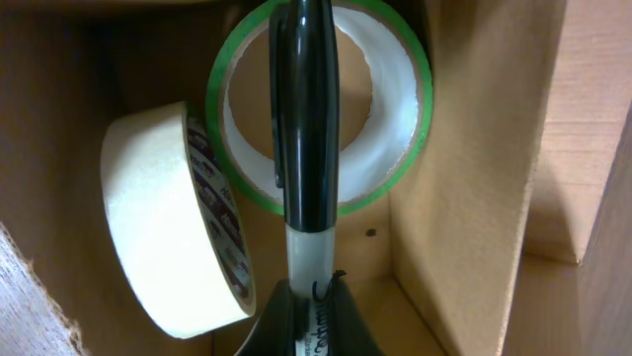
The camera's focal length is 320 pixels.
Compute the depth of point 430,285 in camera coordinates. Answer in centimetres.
17.5 centimetres
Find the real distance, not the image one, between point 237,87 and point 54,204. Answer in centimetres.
9.8 centimetres
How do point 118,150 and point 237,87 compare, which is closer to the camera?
point 118,150
